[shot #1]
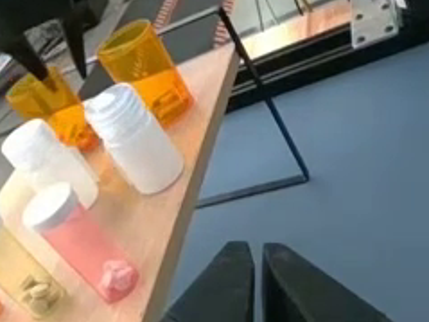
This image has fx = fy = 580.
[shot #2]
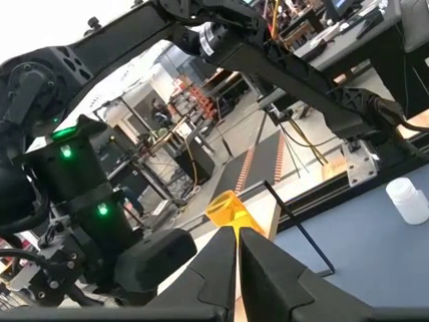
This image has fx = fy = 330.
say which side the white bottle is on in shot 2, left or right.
right
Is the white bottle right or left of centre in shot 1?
left
